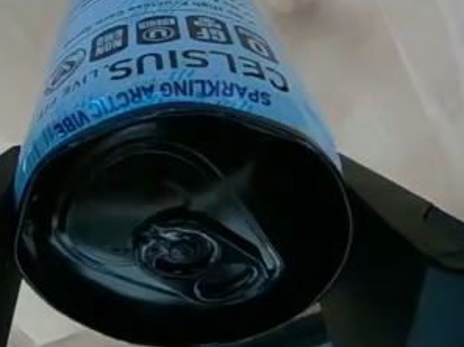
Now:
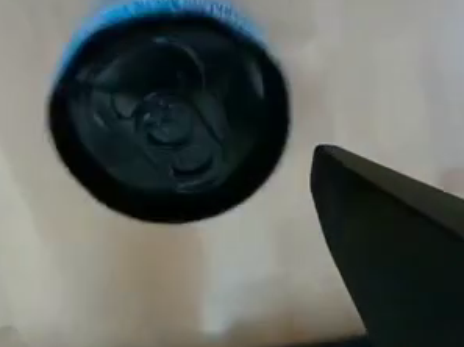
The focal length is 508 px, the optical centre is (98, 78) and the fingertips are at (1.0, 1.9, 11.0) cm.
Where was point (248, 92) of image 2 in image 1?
[280, 173]
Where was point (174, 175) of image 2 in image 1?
[203, 296]
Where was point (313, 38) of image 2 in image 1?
out of view
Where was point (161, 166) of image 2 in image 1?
[183, 292]
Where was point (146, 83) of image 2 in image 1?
[131, 205]
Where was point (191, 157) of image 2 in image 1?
[221, 270]
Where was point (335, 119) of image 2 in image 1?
[400, 51]
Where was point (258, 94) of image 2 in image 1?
[295, 172]
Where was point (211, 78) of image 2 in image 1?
[220, 178]
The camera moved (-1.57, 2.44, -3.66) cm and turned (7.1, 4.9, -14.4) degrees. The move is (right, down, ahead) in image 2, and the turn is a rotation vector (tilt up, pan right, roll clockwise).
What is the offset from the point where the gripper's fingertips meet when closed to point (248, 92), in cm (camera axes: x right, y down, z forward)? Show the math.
Match in image 1: (280, 173)
Lens distortion: small
Corrected for the turn = (280, 173) rotated by (-7.1, -4.9, 14.4) degrees = (201, 274)
Parallax in y = 274 - 92 = 182 px
Pixels from centre = 274 - 78 = 196 px
Depth = (focal length * move down - pixels from centre * move ahead) / parallax = (508 * 2.44 - 196 * (-3.66)) / 182 = (1239.52 - (-717.36)) / 182 = 1956.88 / 182 = 10.8 cm
Right of the camera = (x - centre x) * depth / focal length = (248 - 98) * 10.8 / 508 = 3.2 cm
Down from the camera = (y - centre y) * depth / focal length = (92 - 78) * 10.8 / 508 = 0.3 cm
From the fingertips = (right, down, depth) - fingertips = (3.2, 0.3, 10.8) - (1.0, 1.9, 11.0) = (2.2, -1.6, -0.2) cm
Would closing now pinch that exact spot? maybe
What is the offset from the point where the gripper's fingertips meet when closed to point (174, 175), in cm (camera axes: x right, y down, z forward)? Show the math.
Match in image 1: (203, 296)
Lens distortion: small
Corrected for the turn = (203, 296) rotated by (-7.1, -4.9, 14.4) degrees = (96, 387)
Parallax in y = 387 - 175 = 212 px
Pixels from centre = 387 - 78 = 309 px
Depth = (focal length * move down - pixels from centre * move ahead) / parallax = (508 * 2.44 - 309 * (-3.66)) / 212 = (1239.52 - (-1130.94)) / 212 = 2370.46 / 212 = 11.2 cm
Right of the camera = (x - centre x) * depth / focal length = (174 - 98) * 11.2 / 508 = 1.7 cm
Down from the camera = (y - centre y) * depth / focal length = (175 - 78) * 11.2 / 508 = 2.1 cm
From the fingertips = (right, down, depth) - fingertips = (1.7, 2.1, 11.2) - (1.0, 1.9, 11.0) = (0.7, 0.2, 0.2) cm
Would closing now pinch that exact spot? yes
